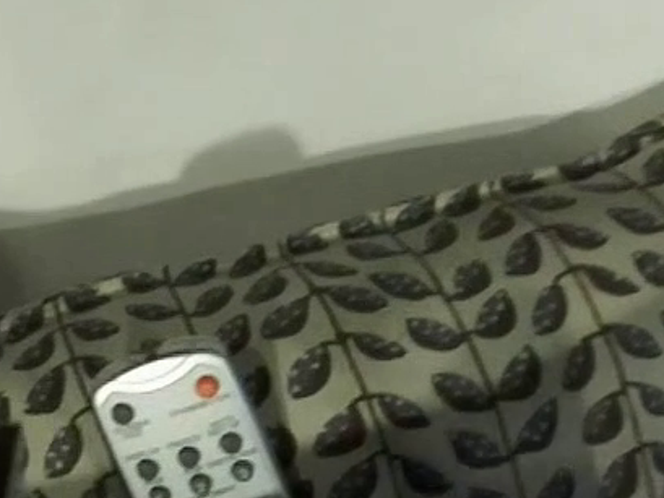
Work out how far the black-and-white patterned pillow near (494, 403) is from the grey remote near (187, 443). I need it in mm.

~107 mm

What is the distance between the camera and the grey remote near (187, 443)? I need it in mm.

The depth is 367 mm.

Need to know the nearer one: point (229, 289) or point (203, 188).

Point (229, 289) sits closer.

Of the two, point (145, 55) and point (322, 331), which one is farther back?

Point (145, 55) is the more distant one.

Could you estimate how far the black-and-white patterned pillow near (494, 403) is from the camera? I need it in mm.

Looks like 411 mm.

